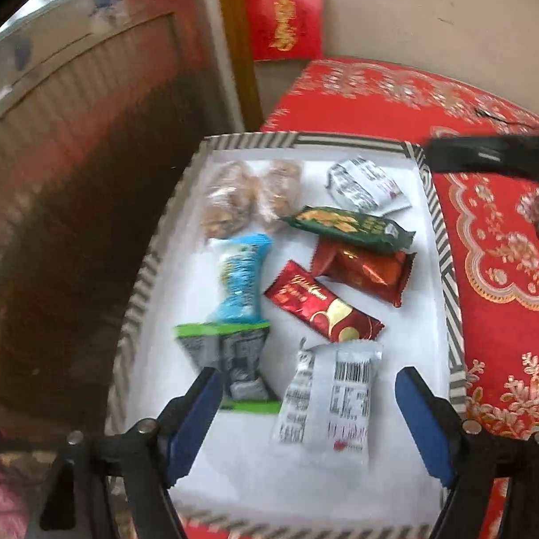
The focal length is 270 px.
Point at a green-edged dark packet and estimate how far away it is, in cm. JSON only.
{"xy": [232, 361], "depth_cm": 15.0}
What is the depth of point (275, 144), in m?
0.243
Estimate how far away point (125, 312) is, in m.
0.356
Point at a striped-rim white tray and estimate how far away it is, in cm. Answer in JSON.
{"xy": [303, 140], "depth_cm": 23.7}
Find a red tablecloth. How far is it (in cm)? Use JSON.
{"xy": [511, 303], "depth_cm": 19.4}
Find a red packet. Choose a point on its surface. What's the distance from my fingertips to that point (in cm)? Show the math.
Where the fingertips would meet: at (307, 368), depth ≈ 13.1 cm
Red packet: at (321, 303), depth ≈ 18.5 cm
Forward = object depth - fingertip depth = 18.5 - 13.1 = 5.4 cm
Right of the fingertips ≈ 0.9 cm
Down from the fingertips ≈ -3.1 cm
Straight-line distance = √(forward² + right² + down²) = √(5.4² + 0.9² + (-3.1)²) = 6.3 cm
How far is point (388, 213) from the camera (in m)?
0.217
